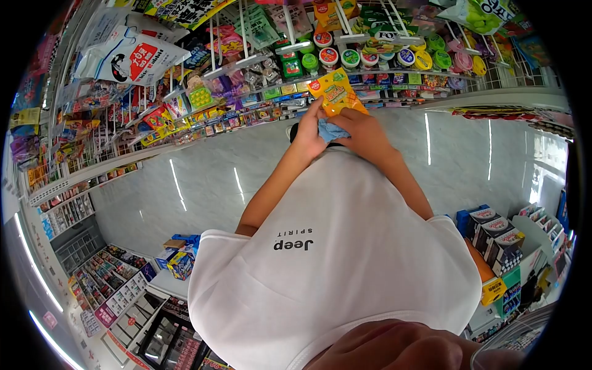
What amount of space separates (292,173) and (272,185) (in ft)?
0.172

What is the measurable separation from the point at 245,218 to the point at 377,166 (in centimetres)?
31.8

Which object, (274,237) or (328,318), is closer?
(328,318)

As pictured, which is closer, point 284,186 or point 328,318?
point 328,318

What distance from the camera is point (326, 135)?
0.373 meters

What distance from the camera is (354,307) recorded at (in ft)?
0.505

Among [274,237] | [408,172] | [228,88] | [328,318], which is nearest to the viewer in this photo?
[328,318]

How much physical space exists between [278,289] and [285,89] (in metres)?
0.697

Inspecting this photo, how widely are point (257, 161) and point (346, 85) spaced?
1.251 m

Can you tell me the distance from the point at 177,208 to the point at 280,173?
2084 millimetres

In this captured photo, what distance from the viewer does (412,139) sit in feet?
3.887

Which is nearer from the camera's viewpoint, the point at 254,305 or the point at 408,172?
the point at 254,305

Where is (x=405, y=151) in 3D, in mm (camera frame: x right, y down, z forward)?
(900, -276, 1277)

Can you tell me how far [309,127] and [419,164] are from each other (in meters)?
1.316

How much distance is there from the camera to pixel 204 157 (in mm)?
1694

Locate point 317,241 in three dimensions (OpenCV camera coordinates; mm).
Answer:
(33, 68, 229)

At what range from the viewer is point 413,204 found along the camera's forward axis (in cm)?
36.1

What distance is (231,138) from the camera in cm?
150.5

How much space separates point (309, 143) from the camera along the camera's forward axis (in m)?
0.391

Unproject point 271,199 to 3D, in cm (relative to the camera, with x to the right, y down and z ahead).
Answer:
(-4.2, 2.8, 41.5)

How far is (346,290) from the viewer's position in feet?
0.558

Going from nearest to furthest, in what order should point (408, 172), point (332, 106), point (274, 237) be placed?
1. point (274, 237)
2. point (408, 172)
3. point (332, 106)

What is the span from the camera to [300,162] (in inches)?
16.03
